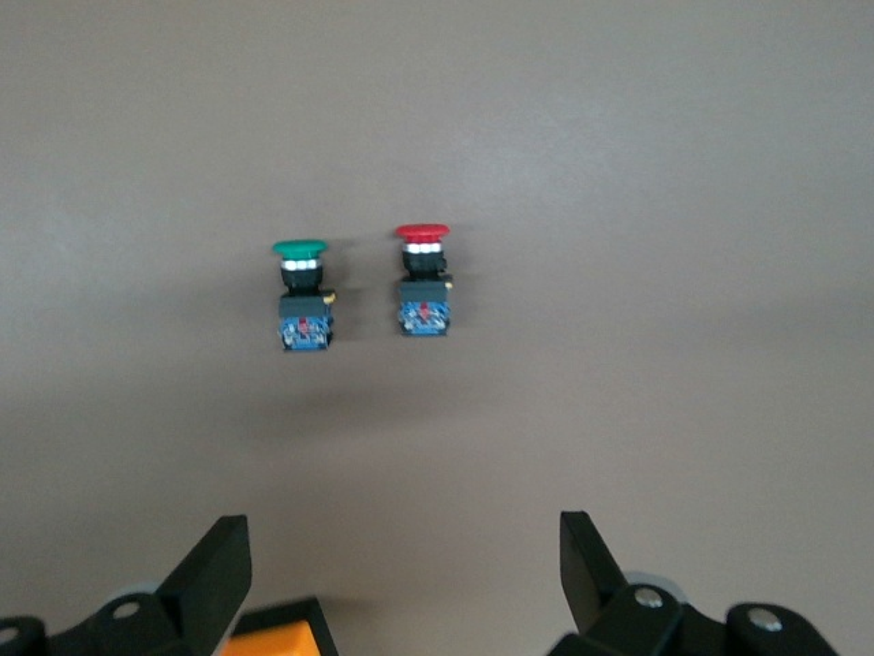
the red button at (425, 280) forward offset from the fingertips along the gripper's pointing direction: 8.8 inches
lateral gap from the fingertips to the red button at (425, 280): 0.1 inches right
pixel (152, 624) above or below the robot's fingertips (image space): below
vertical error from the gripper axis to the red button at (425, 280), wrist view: 2.7 inches up
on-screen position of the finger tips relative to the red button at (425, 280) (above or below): below
